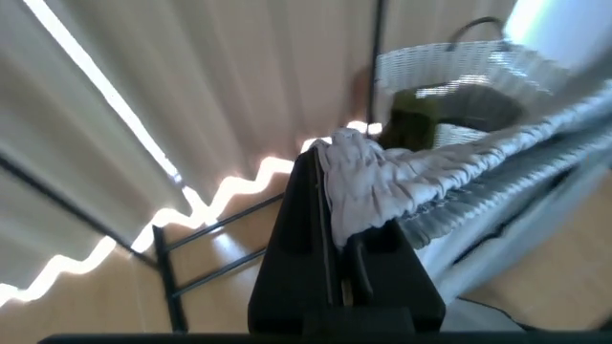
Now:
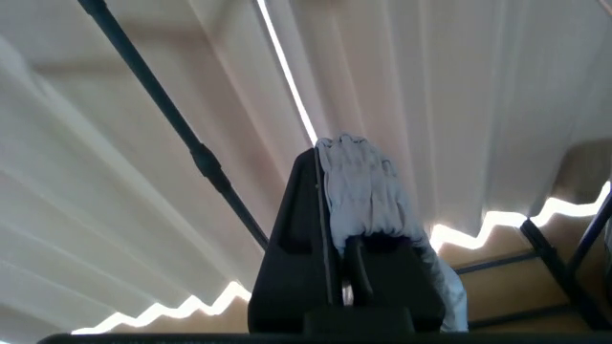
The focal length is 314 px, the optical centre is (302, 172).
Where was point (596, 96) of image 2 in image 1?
[357, 23]
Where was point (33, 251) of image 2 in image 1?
out of view
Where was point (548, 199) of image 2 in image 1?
[349, 122]
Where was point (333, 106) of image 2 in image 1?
[101, 24]
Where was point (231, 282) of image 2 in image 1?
[51, 256]
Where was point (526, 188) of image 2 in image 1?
[329, 113]
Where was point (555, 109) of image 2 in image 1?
[329, 34]
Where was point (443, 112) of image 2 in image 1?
[230, 35]
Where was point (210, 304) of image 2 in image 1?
[27, 288]
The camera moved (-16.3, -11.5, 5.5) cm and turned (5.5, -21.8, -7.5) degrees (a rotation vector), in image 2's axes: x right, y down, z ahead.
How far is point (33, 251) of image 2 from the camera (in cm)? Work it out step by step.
Match in image 1: out of view, so can't triangulate
Depth ~ 91.3 cm
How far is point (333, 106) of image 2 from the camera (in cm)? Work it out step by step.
Match in image 1: (101, 24)
Lens distortion: small
Corrected for the turn = (101, 24) rotated by (-5.5, 21.8, 7.5) degrees = (261, 63)
Disparity in x = 261 - 333 = -72 px
Pixels from centre = 261 - 302 = -41 px
Depth = (focal length * move right - pixels from centre * move ahead) / disparity = (314 * (-16.3) - (-41) * 5.5) / (-72) = (-5118.2 - (-225.5)) / (-72) = -4892.7 / (-72) = 68.0 cm
